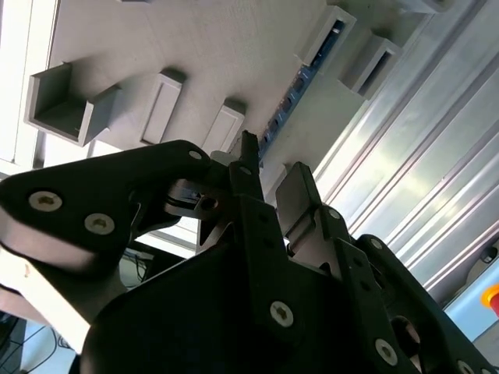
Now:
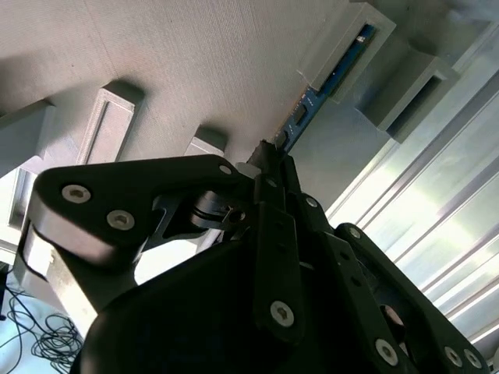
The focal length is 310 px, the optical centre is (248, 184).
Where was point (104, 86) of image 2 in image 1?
[160, 72]
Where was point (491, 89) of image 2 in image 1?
[435, 60]
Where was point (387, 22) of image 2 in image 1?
[351, 17]
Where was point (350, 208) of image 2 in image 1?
[339, 158]
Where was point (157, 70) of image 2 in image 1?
[195, 59]
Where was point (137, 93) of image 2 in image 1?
[182, 76]
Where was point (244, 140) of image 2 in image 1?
[258, 108]
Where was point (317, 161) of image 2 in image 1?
[312, 121]
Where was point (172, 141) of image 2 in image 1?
[206, 111]
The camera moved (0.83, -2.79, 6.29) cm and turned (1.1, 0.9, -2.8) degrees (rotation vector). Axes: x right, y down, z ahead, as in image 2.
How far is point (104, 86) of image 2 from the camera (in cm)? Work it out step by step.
Match in image 1: (160, 72)
Lens distortion: small
Corrected for the turn = (160, 72) rotated by (-1.1, -0.9, 2.8) degrees = (161, 74)
Shift in x = 161 - 104 = 57 px
Pixels from centre = 161 - 248 = -87 px
Depth = (focal length · move right - pixels from centre · move ahead) / shift = (310 · 0.83 - (-87) · 6.29) / 57 = (257.3 - (-547.23)) / 57 = 804.53 / 57 = 14.1 cm
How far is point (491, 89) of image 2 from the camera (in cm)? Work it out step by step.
Match in image 1: (435, 60)
Lens distortion: small
Corrected for the turn = (435, 60) rotated by (-1.1, -0.9, 2.8) degrees = (433, 77)
Shift in x = 433 - 491 = -58 px
Pixels from centre = 433 - 248 = 185 px
Depth = (focal length · move right - pixels from centre · move ahead) / shift = (310 · 0.83 - 185 · 6.29) / (-58) = (257.3 - 1163.65) / (-58) = -906.35 / (-58) = 15.6 cm
